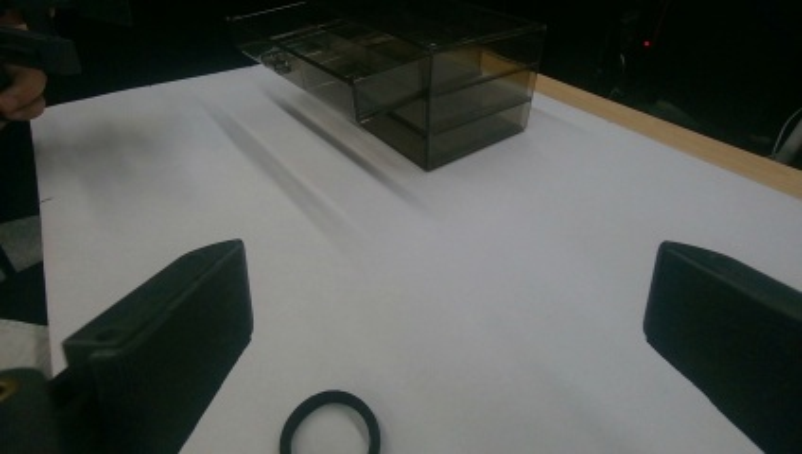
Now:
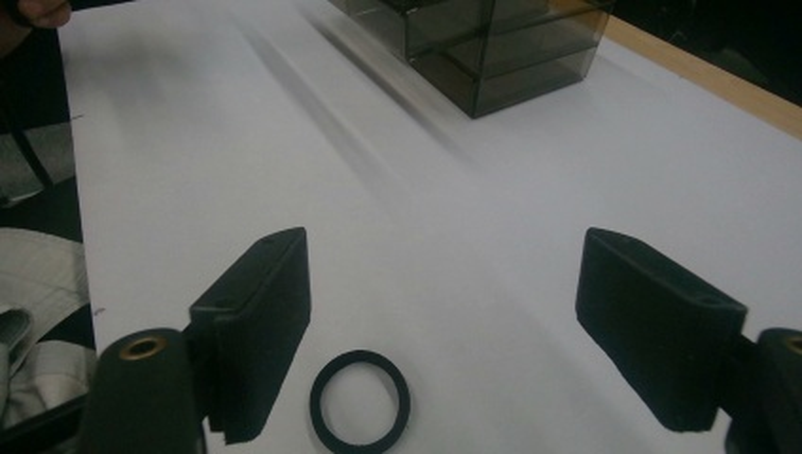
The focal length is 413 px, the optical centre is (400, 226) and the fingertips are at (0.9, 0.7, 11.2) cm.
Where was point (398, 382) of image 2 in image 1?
[367, 419]
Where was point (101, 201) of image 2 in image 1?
[68, 275]
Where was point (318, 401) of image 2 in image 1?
[289, 444]
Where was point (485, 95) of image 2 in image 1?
[435, 149]
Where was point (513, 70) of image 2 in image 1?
[458, 126]
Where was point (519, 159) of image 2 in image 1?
[473, 203]
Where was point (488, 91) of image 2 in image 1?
[438, 146]
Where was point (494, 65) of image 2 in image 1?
[440, 122]
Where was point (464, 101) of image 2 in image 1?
[417, 156]
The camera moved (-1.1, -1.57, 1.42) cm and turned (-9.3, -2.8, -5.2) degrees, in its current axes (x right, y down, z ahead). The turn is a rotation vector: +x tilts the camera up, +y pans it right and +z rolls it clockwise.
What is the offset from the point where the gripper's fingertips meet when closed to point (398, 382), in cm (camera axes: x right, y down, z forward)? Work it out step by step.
Same point in image 1: (367, 419)
Lens distortion: small
With the camera's turn undone = (367, 419) rotated by (9.3, 2.8, 5.2) degrees = (375, 339)
Disparity in y = 339 − 382 = -43 px
Pixels from centre = 339 − 226 = 113 px
Depth = (focal length × move down − pixels from centre × move ahead) / disparity = (413 × (-1.57) − 113 × 1.42) / (-43) = (-648.41 − 160.46) / (-43) = -808.87 / (-43) = 18.8 cm
Right of the camera = (x − centre x) × depth / focal length = (398 − 400) × 18.8 / 413 = -0.1 cm
Down from the camera = (y − centre y) × depth / focal length = (382 − 226) × 18.8 / 413 = 7.1 cm
Offset = (right, down, depth) − fingertips = (-0.1, 7.1, 18.8) − (0.9, 0.7, 11.2) = (-1.0, 6.4, 7.6) cm
If I closed now, would that point be between the fingertips? no
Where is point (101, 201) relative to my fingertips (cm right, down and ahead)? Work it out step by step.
Same point in image 1: (68, 275)
Lens distortion: small
With the camera's turn undone = (68, 275) rotated by (9.3, 2.8, 5.2) degrees = (100, 179)
Disparity in y = 179 − 201 = -22 px
Pixels from centre = 179 − 226 = -47 px
Depth = (focal length × move down − pixels from centre × move ahead) / disparity = (413 × (-1.57) − (-47) × 1.42) / (-22) = (-648.41 − (-66.74)) / (-22) = -581.67 / (-22) = 26.4 cm
Right of the camera ≈ -19.4 cm
Down from the camera ≈ -1.6 cm
Offset = (right, down, depth) − fingertips = (-19.4, -1.6, 26.4) − (0.9, 0.7, 11.2) = (-20.3, -2.3, 15.2) cm
If I closed now, would that point be between the fingertips? no
